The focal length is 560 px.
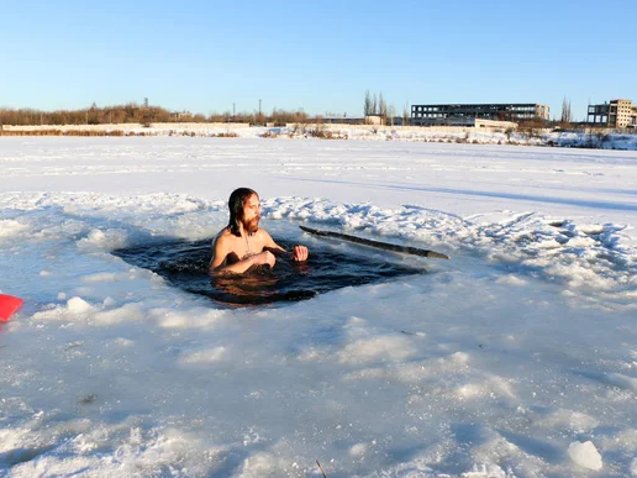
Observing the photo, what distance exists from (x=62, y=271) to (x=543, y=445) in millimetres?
3363

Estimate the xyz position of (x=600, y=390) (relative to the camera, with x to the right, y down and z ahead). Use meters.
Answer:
(1.07, 0.58, 2.13)

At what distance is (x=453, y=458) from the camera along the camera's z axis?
5.42 ft

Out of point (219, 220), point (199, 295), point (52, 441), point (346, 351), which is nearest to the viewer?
point (52, 441)

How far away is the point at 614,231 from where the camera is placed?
5241 mm

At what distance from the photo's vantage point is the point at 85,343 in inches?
101

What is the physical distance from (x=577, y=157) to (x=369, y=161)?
7221 millimetres

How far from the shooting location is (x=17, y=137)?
25391 millimetres

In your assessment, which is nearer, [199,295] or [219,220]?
[199,295]

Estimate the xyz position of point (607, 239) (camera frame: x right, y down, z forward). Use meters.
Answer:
(2.54, 0.00, 4.91)

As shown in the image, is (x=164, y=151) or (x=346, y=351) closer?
(x=346, y=351)

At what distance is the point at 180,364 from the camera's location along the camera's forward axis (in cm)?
234

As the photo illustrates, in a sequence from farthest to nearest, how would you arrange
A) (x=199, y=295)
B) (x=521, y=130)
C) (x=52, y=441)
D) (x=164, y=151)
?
(x=521, y=130) > (x=164, y=151) > (x=199, y=295) > (x=52, y=441)

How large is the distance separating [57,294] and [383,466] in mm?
2500

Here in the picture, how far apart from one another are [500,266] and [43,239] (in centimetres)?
391

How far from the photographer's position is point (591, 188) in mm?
8841

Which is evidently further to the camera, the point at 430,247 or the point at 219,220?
the point at 219,220

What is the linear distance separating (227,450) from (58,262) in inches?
120

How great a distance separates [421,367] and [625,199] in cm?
651

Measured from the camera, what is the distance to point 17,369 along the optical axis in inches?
89.6

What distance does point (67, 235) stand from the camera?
17.0 ft

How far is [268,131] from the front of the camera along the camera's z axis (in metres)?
34.2

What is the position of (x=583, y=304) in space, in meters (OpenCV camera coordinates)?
(1.52, 0.38, 3.21)
